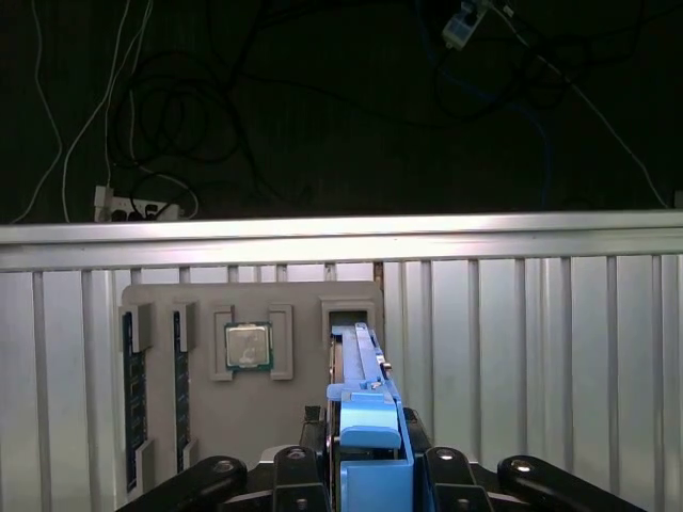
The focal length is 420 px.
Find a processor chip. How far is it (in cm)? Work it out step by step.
Position in the image: (248, 347)
Opposite edges: (247, 323), (249, 369)
Size in pixels = sqrt((249 - 247)^2 + (369 - 323)^2) = 46 px
Real size ≈ 3.6 cm
Distance from the camera = focal length * real size / size in pixels = 420 * 3.6 / 46 = 32.9 cm
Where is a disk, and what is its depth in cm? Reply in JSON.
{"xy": [362, 357], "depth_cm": 18.8}
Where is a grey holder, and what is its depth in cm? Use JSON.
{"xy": [250, 415], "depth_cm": 34.2}
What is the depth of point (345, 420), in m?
0.13
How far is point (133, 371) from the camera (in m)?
0.32
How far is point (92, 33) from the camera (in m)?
1.15
